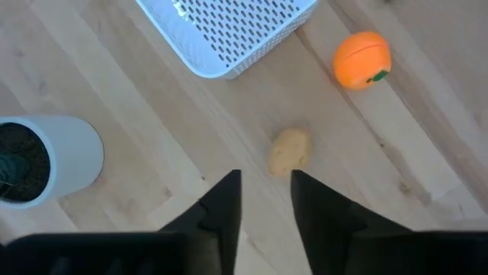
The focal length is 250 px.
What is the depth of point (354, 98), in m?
0.277
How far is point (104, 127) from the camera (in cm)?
31.5
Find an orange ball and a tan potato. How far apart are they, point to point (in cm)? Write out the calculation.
Orange ball: at (361, 58), depth: about 23.0 cm
Tan potato: at (290, 153), depth: about 26.6 cm
Gap across the image: about 10.9 cm
Depth gap = 26.6 - 23.0 = 3.6 cm
Straight-line distance = sqrt(gap across the image^2 + depth gap^2) = sqrt(10.9^2 + 3.6^2) = 11.5 cm
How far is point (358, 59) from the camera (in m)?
0.231
